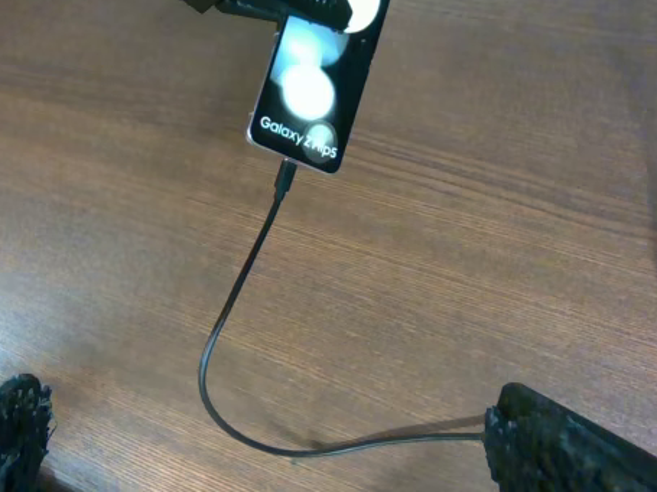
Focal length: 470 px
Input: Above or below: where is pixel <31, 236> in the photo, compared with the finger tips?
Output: above
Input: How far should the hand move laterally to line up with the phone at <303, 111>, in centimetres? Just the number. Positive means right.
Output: 1.8
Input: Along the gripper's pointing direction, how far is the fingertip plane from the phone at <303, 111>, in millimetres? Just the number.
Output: 238
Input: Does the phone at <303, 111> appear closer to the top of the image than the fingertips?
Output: yes
